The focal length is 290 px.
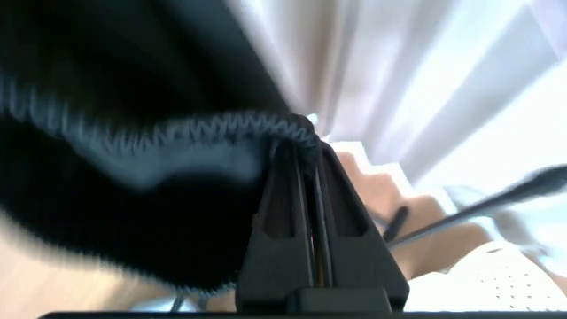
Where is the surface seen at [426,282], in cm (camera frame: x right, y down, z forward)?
(39.1, 33.4, 78.2)

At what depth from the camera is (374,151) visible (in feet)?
3.803

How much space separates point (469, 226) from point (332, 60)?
0.870 meters

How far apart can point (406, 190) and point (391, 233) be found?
0.212 m

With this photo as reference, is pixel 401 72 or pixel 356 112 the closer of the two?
pixel 401 72

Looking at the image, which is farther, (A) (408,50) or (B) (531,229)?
(B) (531,229)

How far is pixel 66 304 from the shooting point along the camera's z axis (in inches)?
42.18

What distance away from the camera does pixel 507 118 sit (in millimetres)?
684

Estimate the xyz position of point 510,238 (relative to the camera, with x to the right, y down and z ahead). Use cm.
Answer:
(88.0, 30.6, 110.6)

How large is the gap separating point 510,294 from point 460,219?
578mm

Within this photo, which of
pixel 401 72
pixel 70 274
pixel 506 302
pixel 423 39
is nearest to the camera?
pixel 423 39

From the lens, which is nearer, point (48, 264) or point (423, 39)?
point (423, 39)

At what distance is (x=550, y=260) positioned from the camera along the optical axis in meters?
1.061

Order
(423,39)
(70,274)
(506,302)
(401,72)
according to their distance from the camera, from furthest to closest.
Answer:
(70,274)
(506,302)
(401,72)
(423,39)

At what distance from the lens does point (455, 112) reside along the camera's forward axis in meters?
0.790

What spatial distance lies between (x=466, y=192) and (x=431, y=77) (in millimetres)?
560

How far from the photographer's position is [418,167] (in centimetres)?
109.8

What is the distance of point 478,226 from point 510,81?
74.9 cm

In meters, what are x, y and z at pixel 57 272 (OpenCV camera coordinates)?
(-0.886, 0.443, 1.117)

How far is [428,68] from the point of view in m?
0.709

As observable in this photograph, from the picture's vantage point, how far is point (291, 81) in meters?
1.087

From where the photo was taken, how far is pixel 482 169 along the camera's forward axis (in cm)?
93.3

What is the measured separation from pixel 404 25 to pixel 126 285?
1270mm
